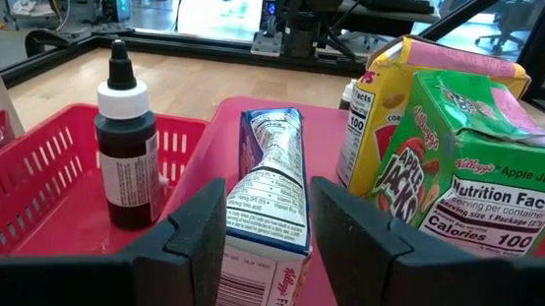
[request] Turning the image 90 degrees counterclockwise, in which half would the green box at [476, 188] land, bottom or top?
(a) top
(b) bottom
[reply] a
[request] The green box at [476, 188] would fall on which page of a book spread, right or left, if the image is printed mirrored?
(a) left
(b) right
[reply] a
